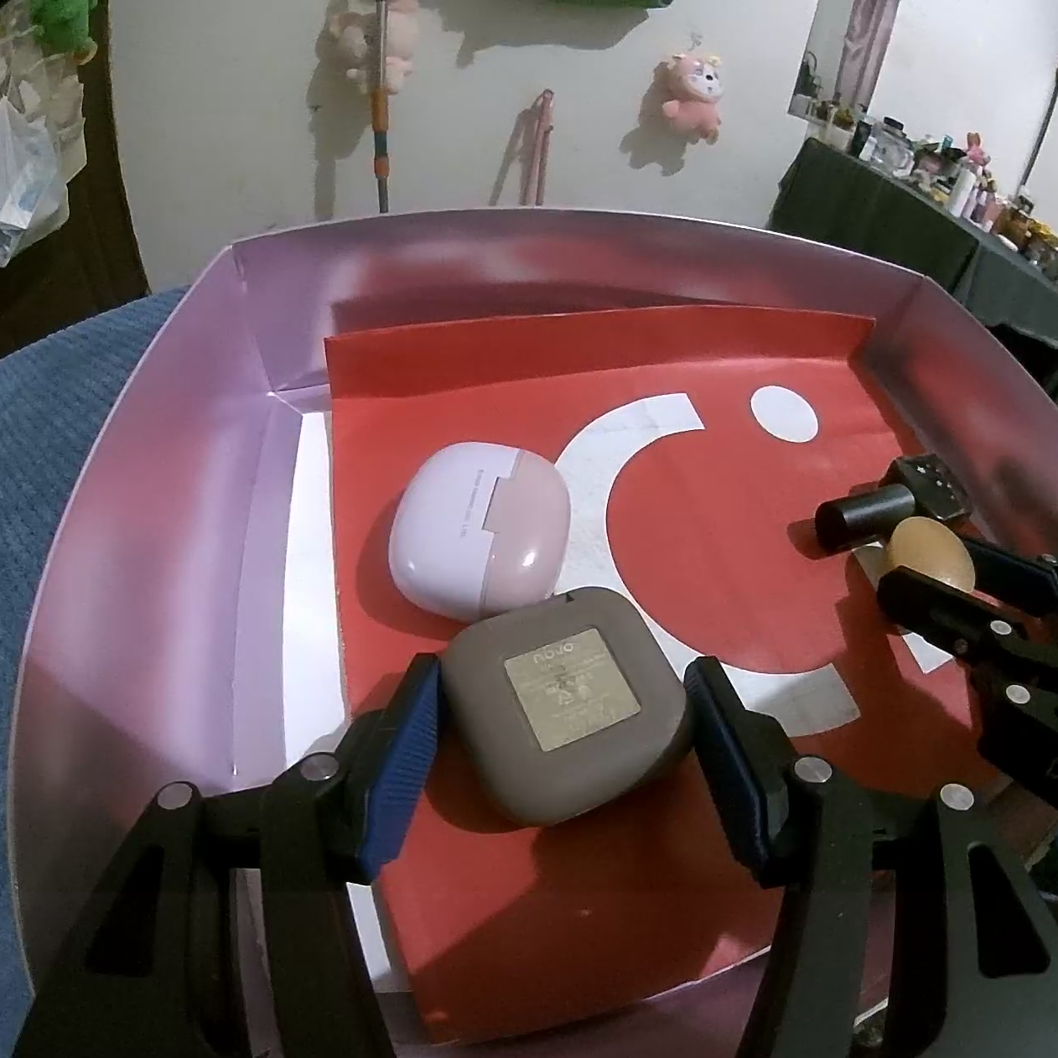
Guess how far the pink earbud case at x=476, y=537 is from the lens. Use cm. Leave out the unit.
12.5
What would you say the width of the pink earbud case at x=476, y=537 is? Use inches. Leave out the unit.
1.8
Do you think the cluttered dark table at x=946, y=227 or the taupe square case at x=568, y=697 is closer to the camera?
taupe square case
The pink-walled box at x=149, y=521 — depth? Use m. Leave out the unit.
0.092
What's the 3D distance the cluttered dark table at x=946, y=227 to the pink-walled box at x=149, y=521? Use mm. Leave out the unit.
1341
